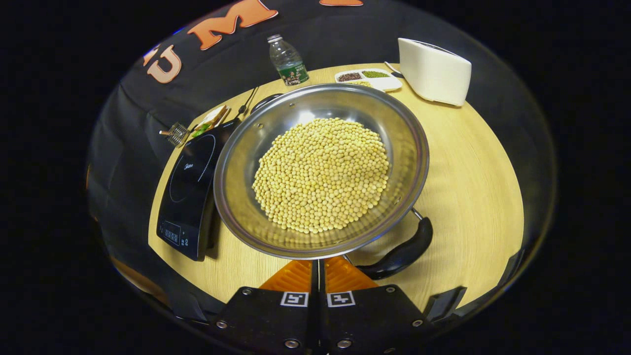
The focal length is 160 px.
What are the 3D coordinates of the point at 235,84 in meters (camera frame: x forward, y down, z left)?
(0.524, -0.566, 0.356)

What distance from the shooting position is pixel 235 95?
593 mm

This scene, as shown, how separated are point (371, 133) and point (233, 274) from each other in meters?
0.327

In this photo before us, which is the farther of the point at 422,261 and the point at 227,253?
the point at 227,253

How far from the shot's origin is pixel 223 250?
239 millimetres

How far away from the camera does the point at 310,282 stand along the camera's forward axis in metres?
0.088

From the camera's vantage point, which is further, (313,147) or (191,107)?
(191,107)

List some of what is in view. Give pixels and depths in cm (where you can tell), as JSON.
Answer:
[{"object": "steel pot", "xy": [320, 167]}, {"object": "white toaster", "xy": [433, 71]}, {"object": "small plastic bottle", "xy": [289, 61]}, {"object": "wooden desk", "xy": [473, 187]}, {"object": "black induction cooktop", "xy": [190, 187], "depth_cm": 27.0}]

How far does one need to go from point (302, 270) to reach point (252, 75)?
2.590 feet

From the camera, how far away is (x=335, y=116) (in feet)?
0.732

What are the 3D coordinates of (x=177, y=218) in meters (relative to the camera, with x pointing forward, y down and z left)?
(0.248, 0.061, 0.286)

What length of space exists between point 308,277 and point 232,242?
0.660 feet

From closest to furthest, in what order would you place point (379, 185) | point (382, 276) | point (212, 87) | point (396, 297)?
point (396, 297) < point (382, 276) < point (379, 185) < point (212, 87)

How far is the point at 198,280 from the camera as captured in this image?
0.227m

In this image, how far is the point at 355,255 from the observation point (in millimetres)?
186

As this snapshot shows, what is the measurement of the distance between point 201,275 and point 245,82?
32.05 inches

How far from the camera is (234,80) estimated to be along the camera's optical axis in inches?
19.62

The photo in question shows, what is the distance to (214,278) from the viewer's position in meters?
0.221
